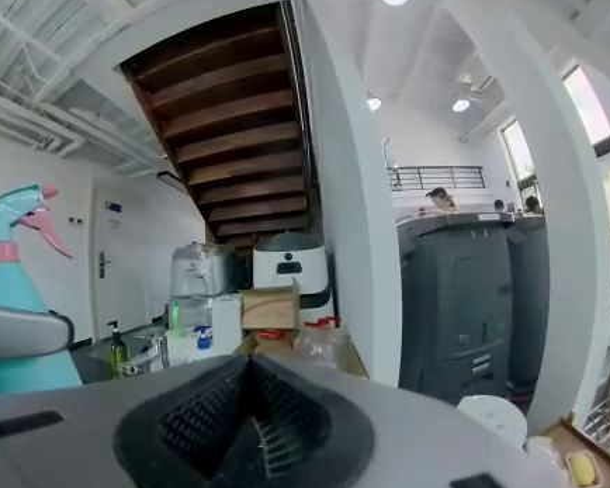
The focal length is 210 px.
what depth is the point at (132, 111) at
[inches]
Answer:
53.9 in.
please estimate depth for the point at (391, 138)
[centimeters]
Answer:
640.3 cm.
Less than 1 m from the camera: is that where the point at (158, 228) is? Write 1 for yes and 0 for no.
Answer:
0
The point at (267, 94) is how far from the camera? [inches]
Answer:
58.1 in.
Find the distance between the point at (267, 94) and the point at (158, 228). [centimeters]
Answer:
271.3 cm.
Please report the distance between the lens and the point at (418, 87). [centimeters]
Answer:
475.8 cm.
